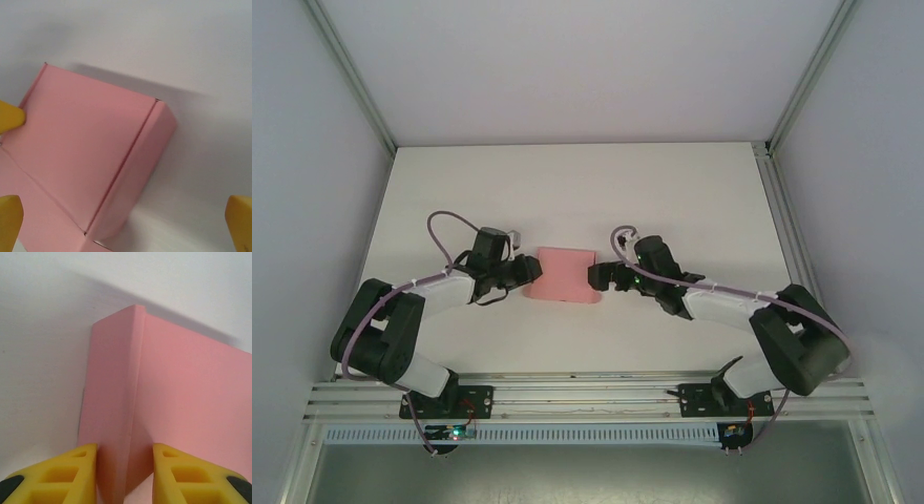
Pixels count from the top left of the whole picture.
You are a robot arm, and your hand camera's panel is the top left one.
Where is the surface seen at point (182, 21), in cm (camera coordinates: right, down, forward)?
(5.5, -10.2, 19.8)

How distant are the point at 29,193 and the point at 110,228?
7.3 cm

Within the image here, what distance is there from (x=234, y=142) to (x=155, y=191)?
6.7cm

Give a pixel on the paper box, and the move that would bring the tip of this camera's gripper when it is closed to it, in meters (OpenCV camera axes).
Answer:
[86, 142], offset (-0.029, -0.024, 0.058)

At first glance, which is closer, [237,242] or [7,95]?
[237,242]

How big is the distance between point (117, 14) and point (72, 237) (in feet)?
0.788

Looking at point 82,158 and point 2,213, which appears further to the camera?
point 82,158

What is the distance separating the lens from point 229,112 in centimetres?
15.0

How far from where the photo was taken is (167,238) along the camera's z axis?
142 millimetres

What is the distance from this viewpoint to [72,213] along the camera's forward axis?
13.9cm

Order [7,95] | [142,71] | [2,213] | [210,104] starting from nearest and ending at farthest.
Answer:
1. [2,213]
2. [210,104]
3. [142,71]
4. [7,95]

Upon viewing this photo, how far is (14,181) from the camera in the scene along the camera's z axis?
179 millimetres

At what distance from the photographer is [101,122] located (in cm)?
15.1

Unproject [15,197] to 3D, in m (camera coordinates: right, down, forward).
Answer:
(-0.048, 0.031, 0.089)

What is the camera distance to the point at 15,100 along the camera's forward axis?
29.7 cm

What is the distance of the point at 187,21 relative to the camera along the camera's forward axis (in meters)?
0.195

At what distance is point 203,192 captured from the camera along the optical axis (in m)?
0.141

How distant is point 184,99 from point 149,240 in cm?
11.2
